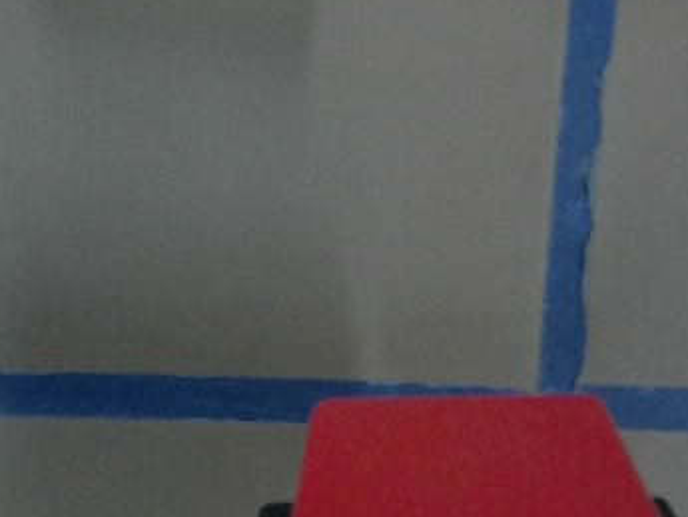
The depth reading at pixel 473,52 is 7.4in.
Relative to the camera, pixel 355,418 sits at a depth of 5.8in.
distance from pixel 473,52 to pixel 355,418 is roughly 3.3in
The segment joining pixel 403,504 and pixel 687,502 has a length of 4.2in.
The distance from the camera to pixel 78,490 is 8.1in.
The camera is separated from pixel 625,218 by 7.6in.
